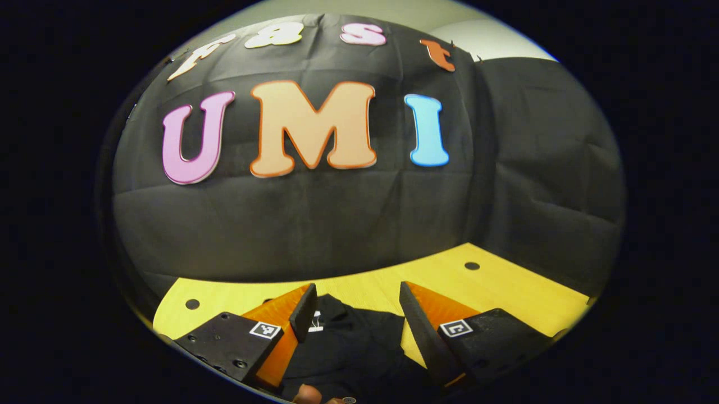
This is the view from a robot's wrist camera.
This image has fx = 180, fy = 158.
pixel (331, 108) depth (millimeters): 396
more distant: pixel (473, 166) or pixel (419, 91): pixel (473, 166)
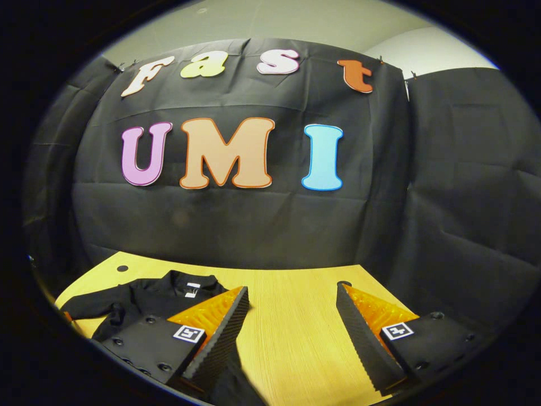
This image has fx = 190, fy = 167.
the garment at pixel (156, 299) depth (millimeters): 358
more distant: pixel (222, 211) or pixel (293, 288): pixel (222, 211)
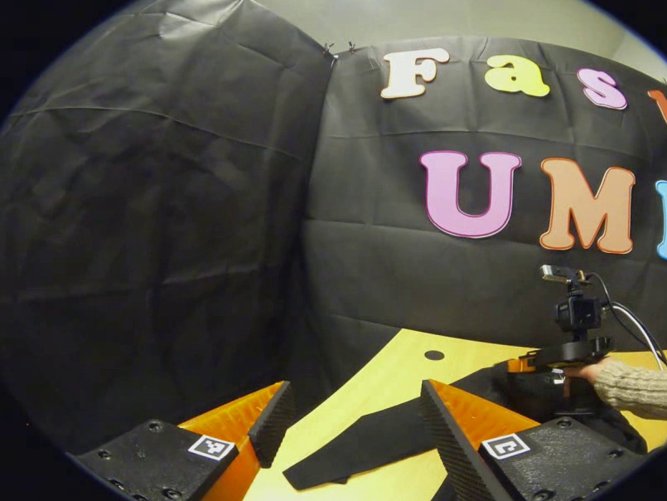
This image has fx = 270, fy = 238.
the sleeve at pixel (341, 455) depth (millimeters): 259
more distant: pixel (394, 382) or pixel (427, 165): pixel (427, 165)
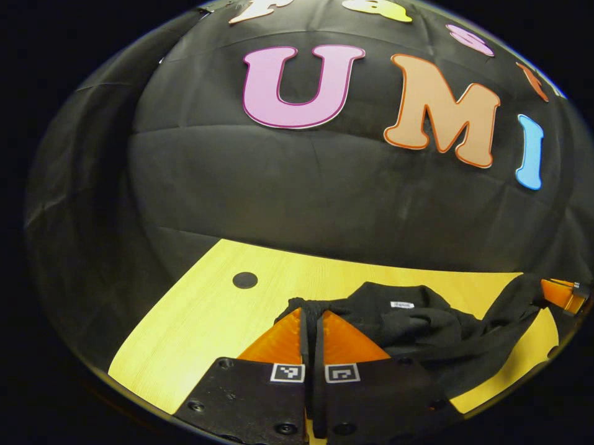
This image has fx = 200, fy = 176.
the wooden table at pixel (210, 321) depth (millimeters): 260
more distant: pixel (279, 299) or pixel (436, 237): pixel (436, 237)
